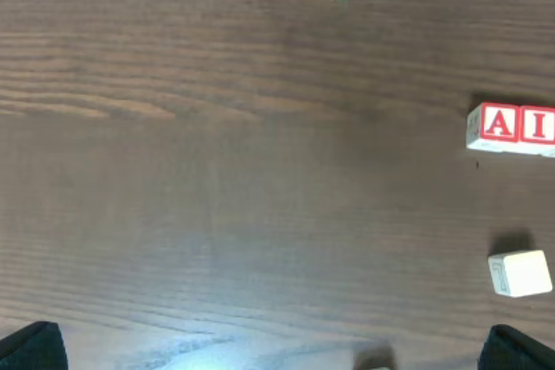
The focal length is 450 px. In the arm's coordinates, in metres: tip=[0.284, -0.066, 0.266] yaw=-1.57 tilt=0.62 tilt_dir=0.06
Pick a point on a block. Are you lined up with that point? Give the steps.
Block: at (498, 124)
Going straight down, the gripper lands at: (280, 284)
Gap right in the image ≈ 0.167 m
Gap up in the image ≈ 0.122 m
Image right, in the arm's axes = (cos(yaw), sin(yaw)) = (cos(-1.57), sin(-1.57)) = (0.001, -1.000)
Image up, in the arm's axes = (-sin(yaw), cos(yaw)) = (1.000, 0.001)
Move = gap right × image right + gap up × image up = 0.167 × (0.001, -1.000) + 0.122 × (1.000, 0.001) = (0.122, -0.167) m
Target = tip + move = (0.284, -0.066) + (0.122, -0.167) = (0.406, -0.233) m
Distance to move = √(0.122² + (-0.167)²) = 0.207 m
Lined up (within 0.02 m)? 0.207 ≥ 0.02, so no
